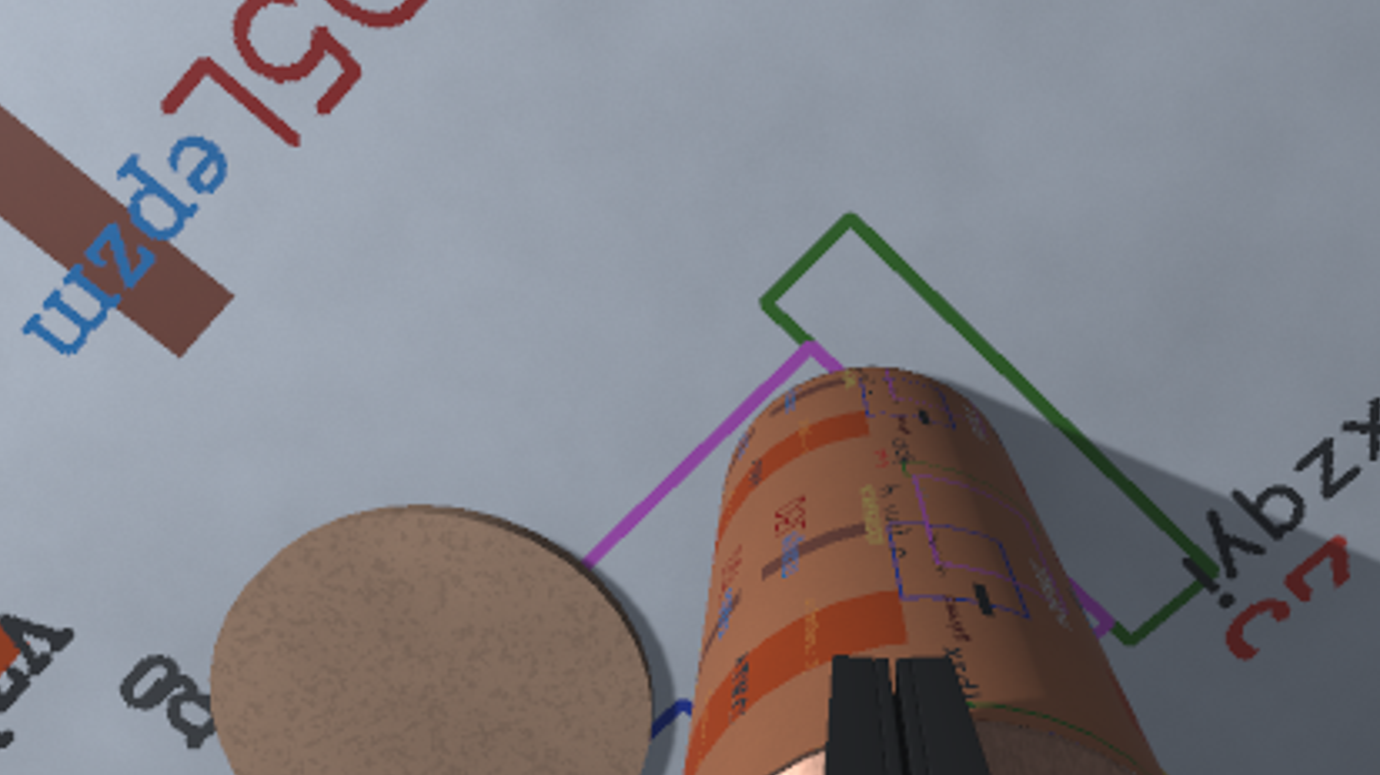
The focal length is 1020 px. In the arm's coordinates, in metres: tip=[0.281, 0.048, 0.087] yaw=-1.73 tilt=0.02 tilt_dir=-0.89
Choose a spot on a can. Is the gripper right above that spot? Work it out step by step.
Can: pixel (903, 569)
Going straight down, the gripper lands at: (836, 344)
Gap right in the image ≈ 0.006 m
Gap up in the image ≈ -0.004 m
Image right, in the arm's axes = (cos(yaw), sin(yaw)) = (cos(-1.73), sin(-1.73)) = (-0.159, -0.987)
Image up, in the arm's axes = (-sin(yaw), cos(yaw)) = (0.987, -0.159)
Move = gap right × image right + gap up × image up = 0.006 × (-0.159, -0.987) + (-0.004) × (0.987, -0.159) = (-0.005, -0.005) m
Target = tip + move = (0.281, 0.048) + (-0.005, -0.005) = (0.276, 0.043) m
Distance to move = √((-0.005)² + (-0.005)²) = 0.007 m
Lined up (within 0.02 m)? 0.007 < 0.02, so yes
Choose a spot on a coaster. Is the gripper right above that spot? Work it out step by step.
Coaster: pixel (432, 696)
Going straight down, the gripper lands at: (836, 344)
Gap right in the image ≈ -0.093 m
Gap up in the image ≈ -0.088 m
Image right, in the arm's axes = (cos(yaw), sin(yaw)) = (cos(-1.73), sin(-1.73)) = (-0.159, -0.987)
Image up, in the arm's axes = (-sin(yaw), cos(yaw)) = (0.987, -0.159)
Move = gap right × image right + gap up × image up = -0.093 × (-0.159, -0.987) + (-0.088) × (0.987, -0.159) = (-0.072, 0.106) m
Target = tip + move = (0.281, 0.048) + (-0.072, 0.106) = (0.209, 0.154) m
Distance to move = √((-0.072)² + 0.106²) = 0.128 m
Lined up (within 0.02 m)? 0.128 ≥ 0.02, so no
